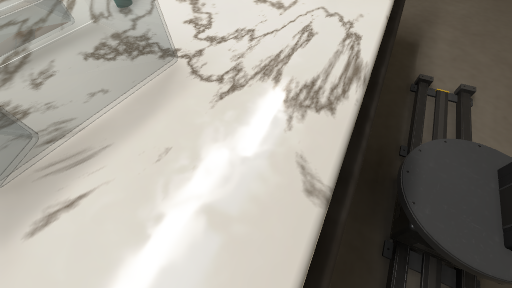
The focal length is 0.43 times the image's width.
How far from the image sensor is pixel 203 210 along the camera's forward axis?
6.47 inches

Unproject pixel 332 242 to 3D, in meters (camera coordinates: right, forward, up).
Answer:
(0.066, 0.196, -0.085)

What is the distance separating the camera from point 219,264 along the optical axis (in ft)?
0.474

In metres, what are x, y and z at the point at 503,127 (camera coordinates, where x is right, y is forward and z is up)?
(1.210, 1.114, 0.081)

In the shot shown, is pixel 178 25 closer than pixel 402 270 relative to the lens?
Yes

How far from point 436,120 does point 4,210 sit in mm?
1444

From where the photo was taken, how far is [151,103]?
8.96 inches

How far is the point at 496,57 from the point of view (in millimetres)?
1411

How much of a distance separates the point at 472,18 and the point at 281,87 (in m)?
2.282

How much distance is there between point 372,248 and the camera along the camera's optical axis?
0.835 m

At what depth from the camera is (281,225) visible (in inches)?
6.16

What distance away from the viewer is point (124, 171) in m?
0.185

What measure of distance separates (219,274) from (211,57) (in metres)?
0.223

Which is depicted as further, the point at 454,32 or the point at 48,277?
the point at 454,32

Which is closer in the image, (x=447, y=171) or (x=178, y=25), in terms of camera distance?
(x=178, y=25)

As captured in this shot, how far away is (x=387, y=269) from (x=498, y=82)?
1300 millimetres

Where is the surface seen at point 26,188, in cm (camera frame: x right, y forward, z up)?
(-18.1, 18.0, -3.5)

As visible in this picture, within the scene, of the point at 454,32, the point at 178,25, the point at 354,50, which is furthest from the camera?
the point at 454,32

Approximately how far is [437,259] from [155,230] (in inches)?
39.13

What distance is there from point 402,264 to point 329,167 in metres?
0.828

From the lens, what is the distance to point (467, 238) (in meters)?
0.614

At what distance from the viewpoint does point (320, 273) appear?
0.600 ft

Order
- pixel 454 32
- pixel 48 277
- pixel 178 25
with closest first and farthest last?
pixel 48 277
pixel 178 25
pixel 454 32
